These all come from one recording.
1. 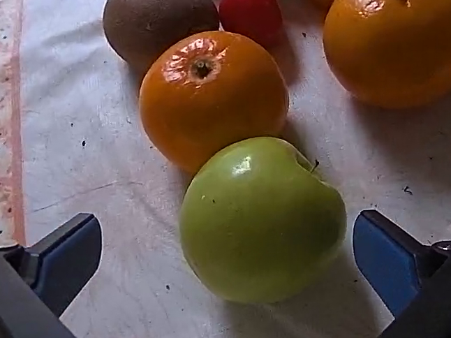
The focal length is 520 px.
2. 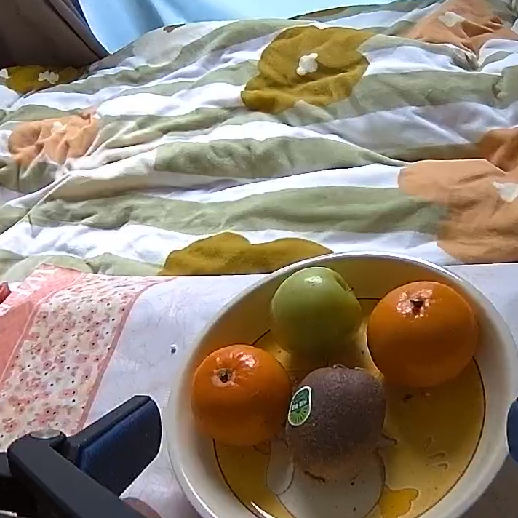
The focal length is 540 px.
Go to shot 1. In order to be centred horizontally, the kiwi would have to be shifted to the right.
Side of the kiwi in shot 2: right.
